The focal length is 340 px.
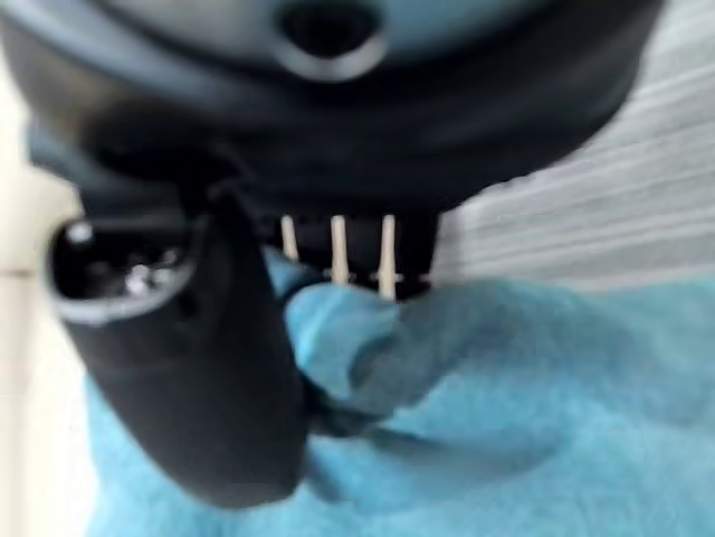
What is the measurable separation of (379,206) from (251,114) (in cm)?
3.1

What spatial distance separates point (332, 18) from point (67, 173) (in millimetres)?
46

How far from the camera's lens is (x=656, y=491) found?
0.10 meters

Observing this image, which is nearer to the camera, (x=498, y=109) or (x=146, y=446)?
(x=498, y=109)

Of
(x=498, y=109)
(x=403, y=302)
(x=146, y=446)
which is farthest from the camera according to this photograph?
(x=403, y=302)

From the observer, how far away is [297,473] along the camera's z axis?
8.9 centimetres

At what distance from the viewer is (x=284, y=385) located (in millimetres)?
81

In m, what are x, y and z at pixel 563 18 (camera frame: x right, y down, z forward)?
(0.025, -0.032, 0.041)

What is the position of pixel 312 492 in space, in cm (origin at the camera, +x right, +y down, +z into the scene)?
(-1.2, 5.8, 9.3)

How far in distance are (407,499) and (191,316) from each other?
7.5 cm

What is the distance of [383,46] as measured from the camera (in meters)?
0.04

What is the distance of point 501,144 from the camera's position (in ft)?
0.19

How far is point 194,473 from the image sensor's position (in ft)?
0.25

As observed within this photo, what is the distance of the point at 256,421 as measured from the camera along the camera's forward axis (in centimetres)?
7.6

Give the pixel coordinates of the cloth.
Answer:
(469, 415)

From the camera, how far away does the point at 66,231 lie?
6.2cm

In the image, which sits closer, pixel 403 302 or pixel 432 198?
pixel 432 198
